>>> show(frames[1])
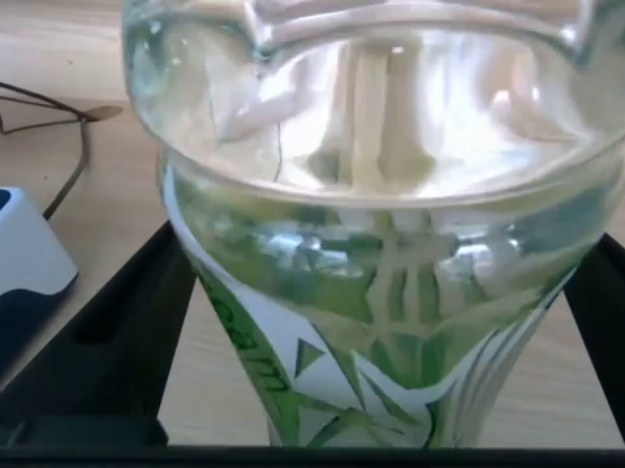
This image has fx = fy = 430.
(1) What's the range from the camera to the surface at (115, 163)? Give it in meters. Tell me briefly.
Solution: Close to 0.409 m.
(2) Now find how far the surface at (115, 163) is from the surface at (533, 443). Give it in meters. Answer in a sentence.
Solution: I'd say 0.394 m.
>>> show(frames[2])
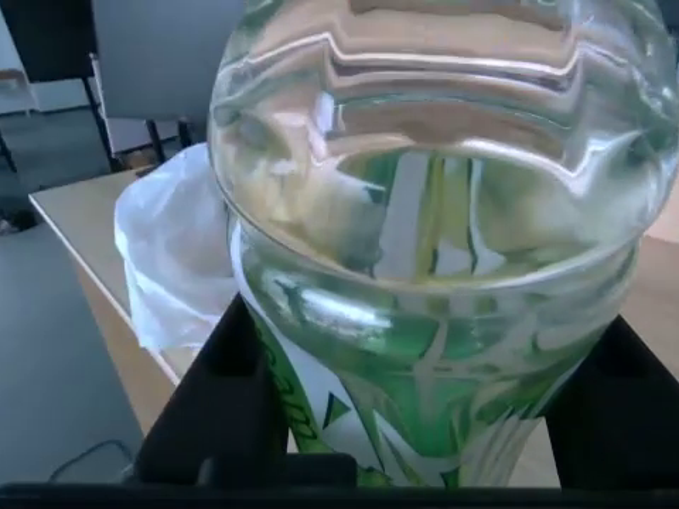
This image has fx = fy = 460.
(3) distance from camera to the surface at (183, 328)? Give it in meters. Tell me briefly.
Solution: Estimated at 0.402 m.
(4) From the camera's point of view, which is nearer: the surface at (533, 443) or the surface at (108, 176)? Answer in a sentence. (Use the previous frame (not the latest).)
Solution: The surface at (533, 443) is closer to the camera.
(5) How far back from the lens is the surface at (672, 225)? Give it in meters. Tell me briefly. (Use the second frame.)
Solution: Estimated at 0.496 m.
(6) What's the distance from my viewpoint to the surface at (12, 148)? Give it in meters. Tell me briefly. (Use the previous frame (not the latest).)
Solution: Around 0.455 m.
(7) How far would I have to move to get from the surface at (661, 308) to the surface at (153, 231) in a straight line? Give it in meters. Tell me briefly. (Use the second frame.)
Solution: Looks like 0.514 m.
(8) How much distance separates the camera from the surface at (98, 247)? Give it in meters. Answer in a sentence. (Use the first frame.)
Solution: Its depth is about 0.305 m.
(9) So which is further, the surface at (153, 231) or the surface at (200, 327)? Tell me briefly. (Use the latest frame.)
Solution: The surface at (153, 231).
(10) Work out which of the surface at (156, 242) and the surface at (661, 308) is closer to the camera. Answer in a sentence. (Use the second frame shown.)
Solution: The surface at (661, 308) is the nearer one.
